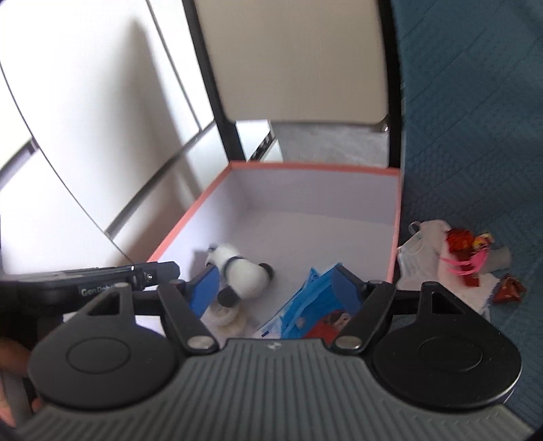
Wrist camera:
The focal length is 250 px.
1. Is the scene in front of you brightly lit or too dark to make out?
Brightly lit
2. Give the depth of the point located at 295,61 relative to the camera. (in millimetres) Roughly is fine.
328
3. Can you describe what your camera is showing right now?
My black gripper is in front of an open white bin with a reddish rim that holds a few white and blue items, with some small colourful things lying to its right.
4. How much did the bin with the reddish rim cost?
I can't tell from the photo.
